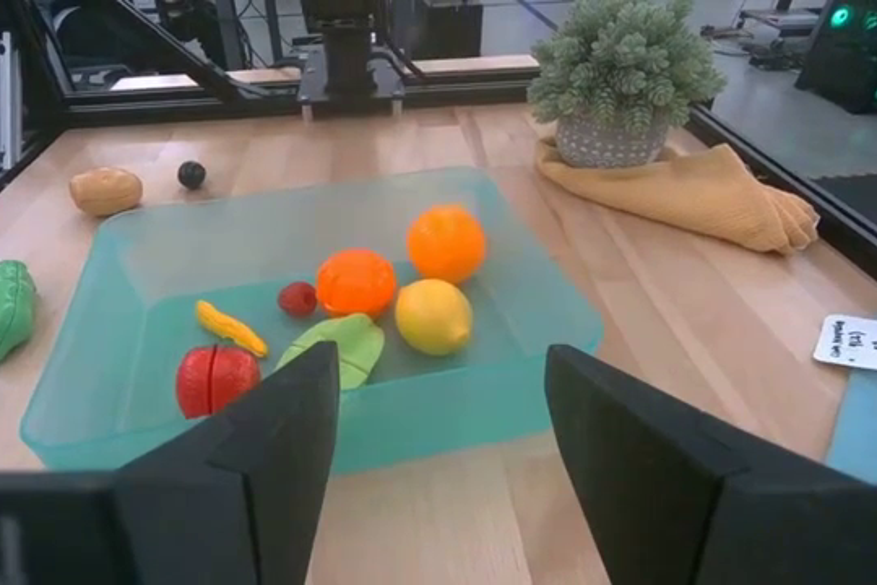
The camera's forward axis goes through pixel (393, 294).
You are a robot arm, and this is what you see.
[request] Vector, fingertips to the lemon, camera axes x right, y down, z forward, mm.
[reply] (14, -7, 189)
[request] From the spot where the gripper fingertips meet, where is the small red berry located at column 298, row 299? I want three numbers in mm, along the camera axes x right, y down, z forward.
[reply] (-72, -11, 234)
